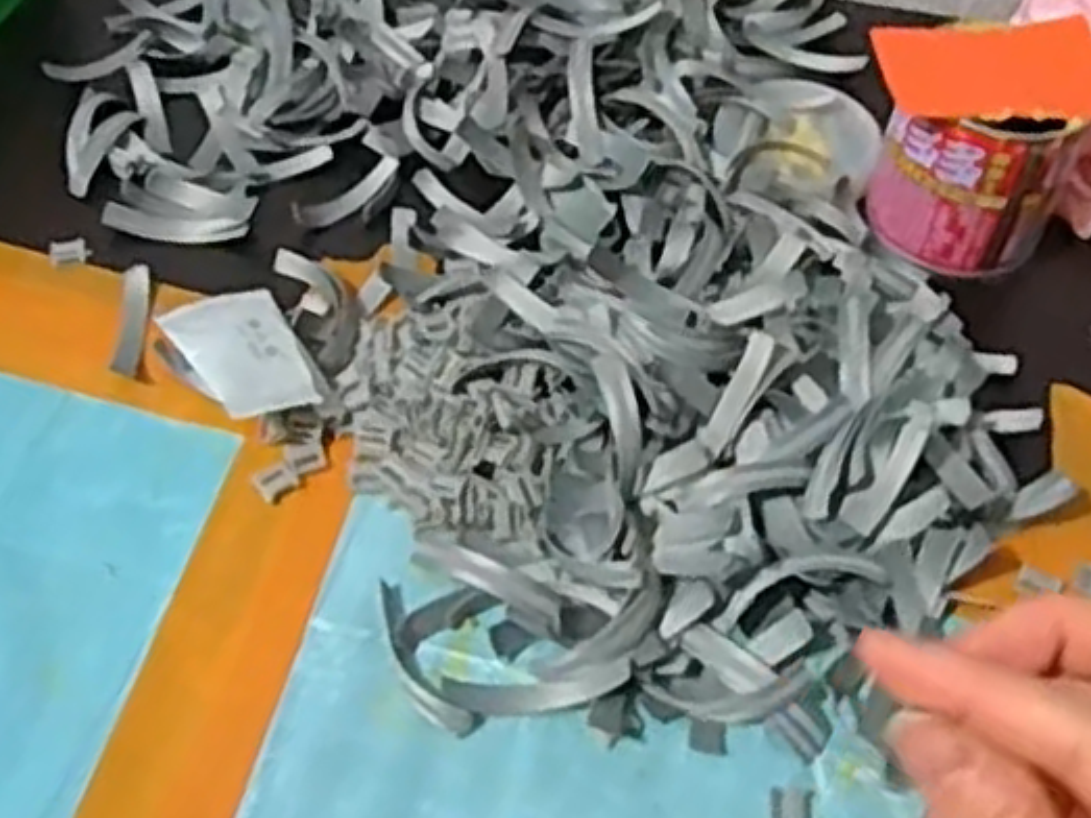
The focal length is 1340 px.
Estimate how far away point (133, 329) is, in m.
0.48
